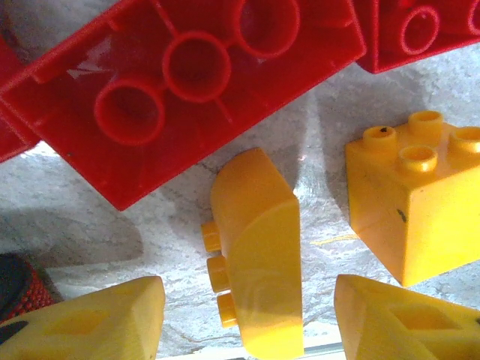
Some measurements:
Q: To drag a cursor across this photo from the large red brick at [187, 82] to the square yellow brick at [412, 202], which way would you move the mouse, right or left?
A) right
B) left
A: A) right
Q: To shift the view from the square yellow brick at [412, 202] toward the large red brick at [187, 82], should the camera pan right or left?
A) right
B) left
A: B) left
